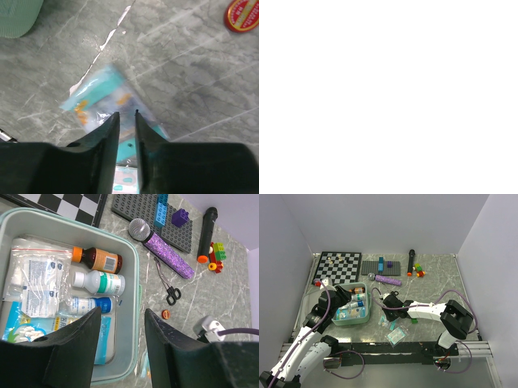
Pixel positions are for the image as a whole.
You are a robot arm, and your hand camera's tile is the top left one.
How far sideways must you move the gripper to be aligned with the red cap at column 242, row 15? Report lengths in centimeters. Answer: 8.5 to the right
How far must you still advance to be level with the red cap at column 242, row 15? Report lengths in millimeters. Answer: 38
